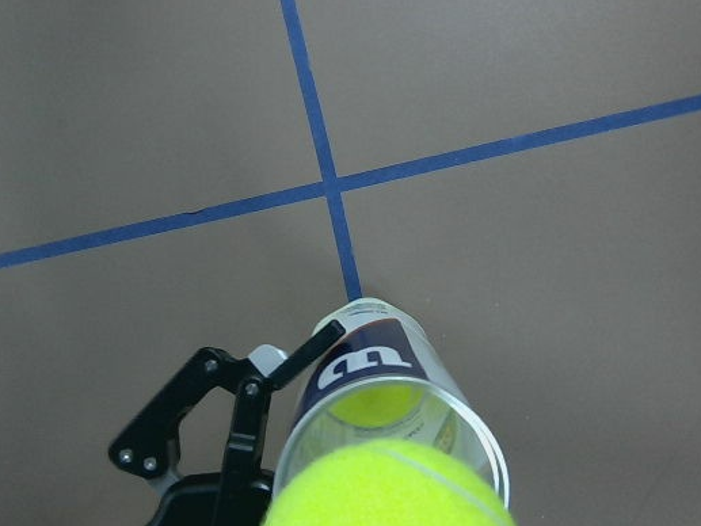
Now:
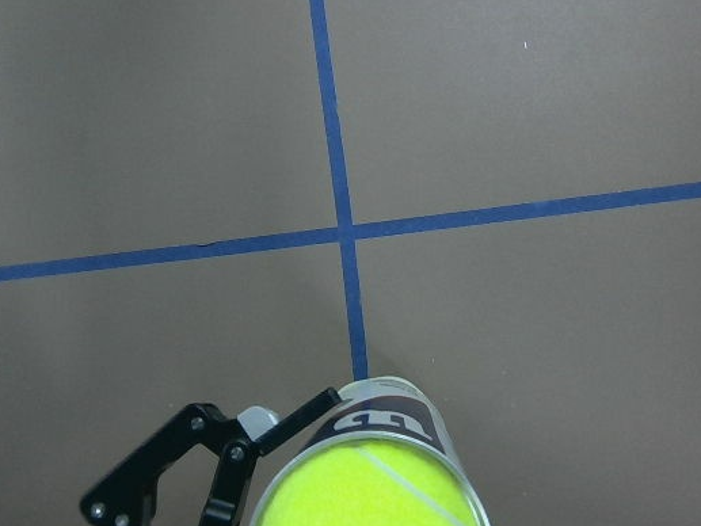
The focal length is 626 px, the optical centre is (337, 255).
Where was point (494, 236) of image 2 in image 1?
[475, 174]
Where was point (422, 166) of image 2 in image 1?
[399, 113]
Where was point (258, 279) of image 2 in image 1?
[250, 240]
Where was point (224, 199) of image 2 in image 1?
[209, 166]
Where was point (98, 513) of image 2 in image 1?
[126, 458]
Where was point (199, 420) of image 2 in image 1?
[213, 362]
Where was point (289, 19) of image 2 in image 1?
out of view
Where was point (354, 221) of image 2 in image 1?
[338, 174]
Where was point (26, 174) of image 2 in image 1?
[10, 161]
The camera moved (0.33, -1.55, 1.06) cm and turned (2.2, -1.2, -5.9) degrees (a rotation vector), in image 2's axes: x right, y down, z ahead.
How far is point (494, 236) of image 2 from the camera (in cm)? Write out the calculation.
Same point in image 1: (475, 174)
Lens distortion: small
Corrected for the turn = (475, 174) rotated by (-2.2, 1.2, 5.9) degrees = (495, 213)
Shift in y = 213 − 236 = -23 px
Pixels from centre = 213 − 255 = -42 px
Depth = (focal length × move down − pixels from centre × move ahead) / shift = (626 × (-1.55) − (-42) × 1.06) / (-23) = (-970.3 − (-44.52)) / (-23) = -925.78 / (-23) = 40.3 cm
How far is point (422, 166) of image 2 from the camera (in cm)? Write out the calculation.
Same point in image 1: (399, 113)
Lens distortion: small
Corrected for the turn = (399, 113) rotated by (-2.2, 1.2, 5.9) degrees = (425, 145)
Shift in y = 145 − 166 = -21 px
Pixels from centre = 145 − 255 = -110 px
Depth = (focal length × move down − pixels from centre × move ahead) / shift = (626 × (-1.55) − (-110) × 1.06) / (-21) = (-970.3 − (-116.6)) / (-21) = -853.7 / (-21) = 40.7 cm
